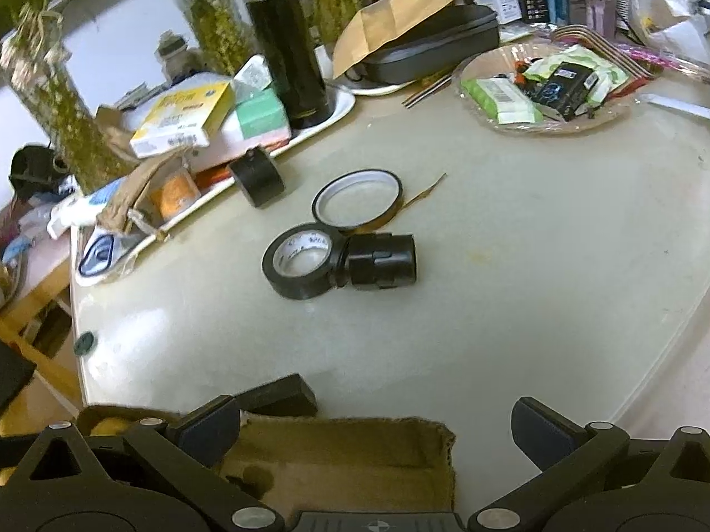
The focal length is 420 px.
Q1. Does the black cylinder measure less than 9 cm from side to side? True or false?
A1. True.

Q2. Camera-to-dark flat block range? Answer in a sentence.
A2. The photo places the dark flat block at a depth of 25.3 cm.

Q3. Not the pixel distance, the real one: how far is the dark flat block near (x=277, y=394) from the black tape roll near (x=305, y=261)? Answer in a sentence.
A3. The dark flat block and the black tape roll sit about 14.4 cm from each other.

Q4. distance camera the black tape roll
Answer in a sentence.
A4. The distance between the lens and the black tape roll is 36.3 cm.

